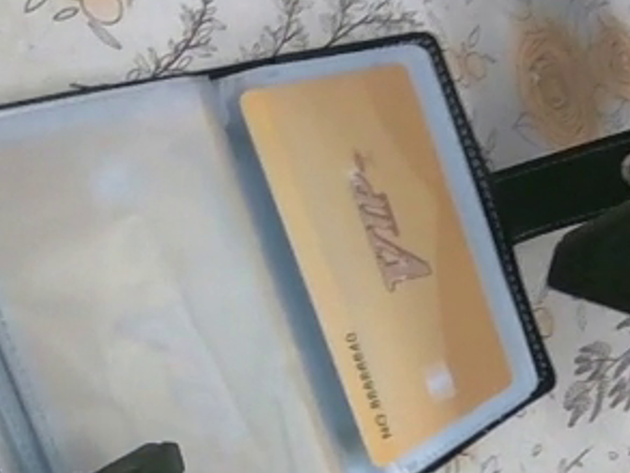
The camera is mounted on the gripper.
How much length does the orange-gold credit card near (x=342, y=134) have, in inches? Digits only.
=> 3.4
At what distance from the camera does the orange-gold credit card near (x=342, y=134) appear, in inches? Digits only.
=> 8.3
